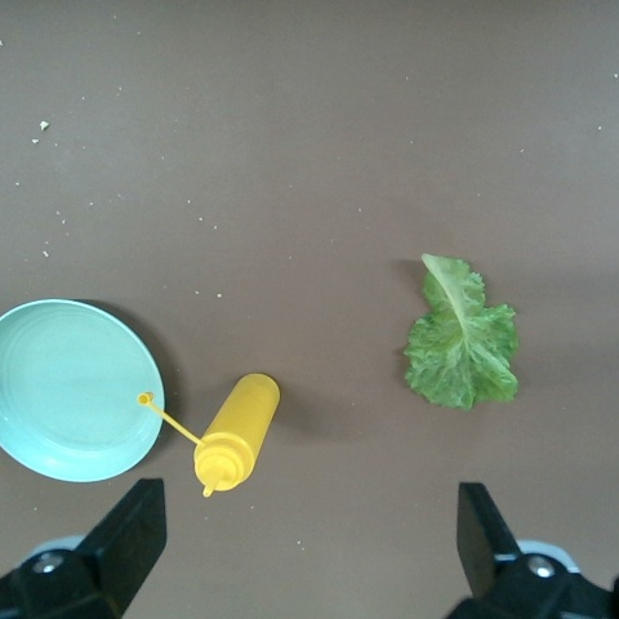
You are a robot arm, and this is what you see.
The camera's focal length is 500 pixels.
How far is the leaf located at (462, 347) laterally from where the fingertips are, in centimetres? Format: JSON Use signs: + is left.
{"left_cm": -12.4}
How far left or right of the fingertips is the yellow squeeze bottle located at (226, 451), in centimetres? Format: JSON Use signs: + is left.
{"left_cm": 8.0}
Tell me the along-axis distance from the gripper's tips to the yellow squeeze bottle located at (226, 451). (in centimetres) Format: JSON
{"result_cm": 20.7}
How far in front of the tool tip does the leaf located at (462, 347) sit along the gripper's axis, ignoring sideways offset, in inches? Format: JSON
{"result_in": 12.7}
